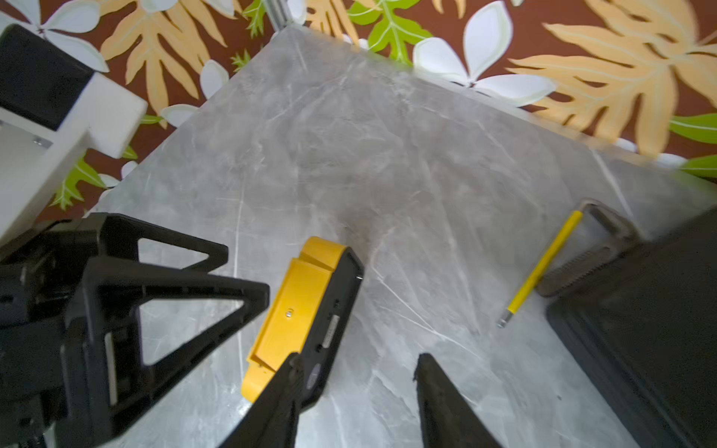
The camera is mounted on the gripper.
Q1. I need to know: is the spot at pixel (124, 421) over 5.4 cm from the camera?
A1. yep

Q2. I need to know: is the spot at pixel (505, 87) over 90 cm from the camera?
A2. nope

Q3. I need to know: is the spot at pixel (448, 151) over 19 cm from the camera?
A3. yep

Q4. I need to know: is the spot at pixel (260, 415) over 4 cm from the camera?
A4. yep

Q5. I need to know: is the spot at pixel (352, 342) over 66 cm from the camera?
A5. nope

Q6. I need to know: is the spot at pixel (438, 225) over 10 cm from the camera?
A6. yep

